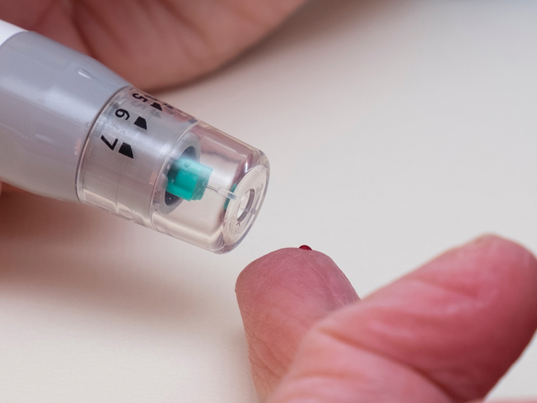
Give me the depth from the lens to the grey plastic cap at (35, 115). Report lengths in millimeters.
127 mm
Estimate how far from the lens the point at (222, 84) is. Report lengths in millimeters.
186 mm
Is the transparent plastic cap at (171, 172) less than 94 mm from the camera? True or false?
False
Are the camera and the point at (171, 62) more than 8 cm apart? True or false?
True
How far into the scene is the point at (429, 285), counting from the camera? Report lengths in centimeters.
9.6 cm
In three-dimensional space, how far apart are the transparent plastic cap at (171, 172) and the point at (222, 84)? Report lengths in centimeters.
6.1 cm
